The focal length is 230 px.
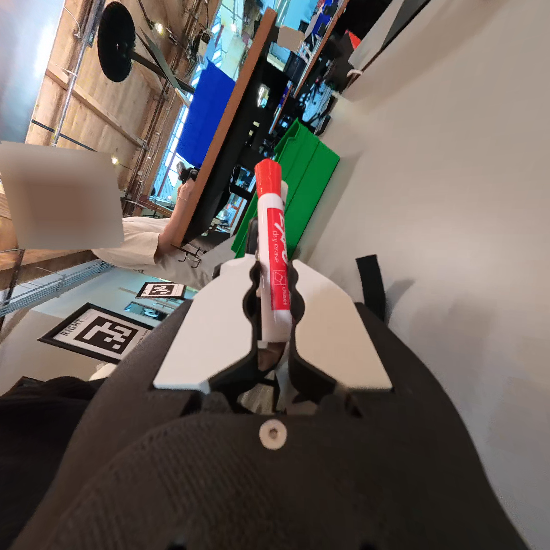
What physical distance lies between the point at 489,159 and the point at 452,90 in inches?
4.62

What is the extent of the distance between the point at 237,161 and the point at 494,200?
0.763 m

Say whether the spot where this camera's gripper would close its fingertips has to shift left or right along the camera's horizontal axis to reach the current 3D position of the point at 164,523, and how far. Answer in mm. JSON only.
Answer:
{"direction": "left", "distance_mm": 18}

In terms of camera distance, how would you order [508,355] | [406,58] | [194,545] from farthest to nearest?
[406,58], [508,355], [194,545]

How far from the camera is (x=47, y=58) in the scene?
1.668 meters

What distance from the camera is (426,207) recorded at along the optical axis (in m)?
0.193

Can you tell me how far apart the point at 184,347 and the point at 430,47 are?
436 millimetres

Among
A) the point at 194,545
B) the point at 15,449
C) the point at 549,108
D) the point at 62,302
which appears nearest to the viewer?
the point at 194,545

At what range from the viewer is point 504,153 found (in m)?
0.150

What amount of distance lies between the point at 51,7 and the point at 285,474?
294.8 centimetres

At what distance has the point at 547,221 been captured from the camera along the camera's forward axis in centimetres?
11.6

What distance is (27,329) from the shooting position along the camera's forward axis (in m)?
3.335

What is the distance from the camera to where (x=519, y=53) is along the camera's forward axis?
0.170 metres

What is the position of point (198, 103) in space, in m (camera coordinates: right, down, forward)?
(-0.235, -0.527, 0.709)

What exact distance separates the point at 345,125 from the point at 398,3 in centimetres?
27.3

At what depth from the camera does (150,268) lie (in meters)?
1.028

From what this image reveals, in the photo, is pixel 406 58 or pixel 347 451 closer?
pixel 347 451

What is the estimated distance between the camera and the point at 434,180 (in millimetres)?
196

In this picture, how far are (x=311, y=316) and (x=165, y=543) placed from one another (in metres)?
0.066

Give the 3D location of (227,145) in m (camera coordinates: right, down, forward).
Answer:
(-0.151, -0.413, 0.735)

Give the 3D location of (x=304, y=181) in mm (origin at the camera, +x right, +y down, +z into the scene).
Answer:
(54, -169, 418)

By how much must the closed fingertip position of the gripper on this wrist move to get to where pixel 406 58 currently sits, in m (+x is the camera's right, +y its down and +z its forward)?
(0.193, -0.313, 0.194)

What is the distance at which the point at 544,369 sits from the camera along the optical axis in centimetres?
9.7

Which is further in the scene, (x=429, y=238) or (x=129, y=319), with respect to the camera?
(x=129, y=319)

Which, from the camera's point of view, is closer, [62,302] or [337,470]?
[337,470]

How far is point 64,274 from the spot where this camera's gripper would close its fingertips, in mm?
5399

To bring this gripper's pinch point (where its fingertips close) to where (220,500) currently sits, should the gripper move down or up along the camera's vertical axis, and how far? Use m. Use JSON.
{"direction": "down", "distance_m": 0.047}
